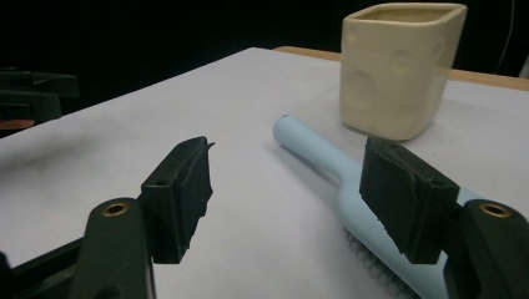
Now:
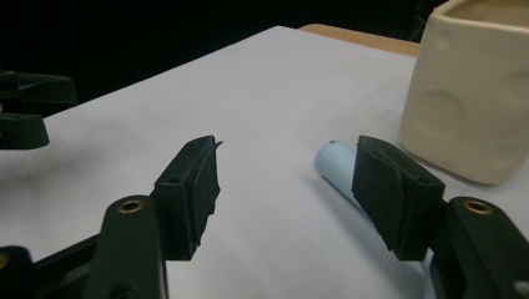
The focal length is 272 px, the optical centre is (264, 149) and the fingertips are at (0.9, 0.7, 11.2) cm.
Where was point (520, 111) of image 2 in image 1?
[406, 77]
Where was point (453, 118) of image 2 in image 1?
[369, 91]
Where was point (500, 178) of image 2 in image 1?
[409, 134]
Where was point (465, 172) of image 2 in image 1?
[385, 133]
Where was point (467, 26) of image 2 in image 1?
[363, 23]
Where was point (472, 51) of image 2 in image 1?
[369, 40]
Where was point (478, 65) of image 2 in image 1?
[375, 49]
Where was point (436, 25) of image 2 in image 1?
[347, 25]
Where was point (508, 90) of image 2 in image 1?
[396, 63]
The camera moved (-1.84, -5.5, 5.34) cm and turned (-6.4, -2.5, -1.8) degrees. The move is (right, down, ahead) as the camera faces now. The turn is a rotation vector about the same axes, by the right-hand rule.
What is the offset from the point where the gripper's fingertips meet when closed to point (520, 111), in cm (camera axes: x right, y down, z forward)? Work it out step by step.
Match in image 1: (406, 77)
Lens distortion: small
Corrected for the turn = (406, 77) rotated by (6.4, 2.5, 1.8) degrees = (430, 46)
Parallax in x = 430 - 520 = -90 px
Pixels from centre = 430 - 264 = 166 px
Depth = (focal length · move right - pixels from centre · move ahead) / parallax = (272 · (-1.84) - 166 · 5.34) / (-90) = (-500.48 - 886.44) / (-90) = -1386.92 / (-90) = 15.4 cm
Right of the camera ≈ 14.7 cm
Down from the camera ≈ -2.2 cm
From the fingertips = (right, down, depth) - fingertips = (14.7, -2.2, 15.4) - (0.9, 0.7, 11.2) = (13.8, -2.9, 4.2) cm
Would the fingertips close on that exact spot? no
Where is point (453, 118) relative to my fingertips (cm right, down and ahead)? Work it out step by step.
Match in image 1: (369, 91)
Lens distortion: small
Corrected for the turn = (369, 91) rotated by (6.4, 2.5, 1.8) degrees = (389, 61)
Parallax in x = 389 - 453 = -64 px
Pixels from centre = 389 - 264 = 125 px
Depth = (focal length · move right - pixels from centre · move ahead) / parallax = (272 · (-1.84) - 125 · 5.34) / (-64) = (-500.48 - 667.5) / (-64) = -1167.98 / (-64) = 18.2 cm
Right of the camera ≈ 12.8 cm
Down from the camera ≈ -2.1 cm
From the fingertips = (right, down, depth) - fingertips = (12.8, -2.1, 18.2) - (0.9, 0.7, 11.2) = (11.9, -2.8, 7.0) cm
Would the fingertips close on that exact spot? no
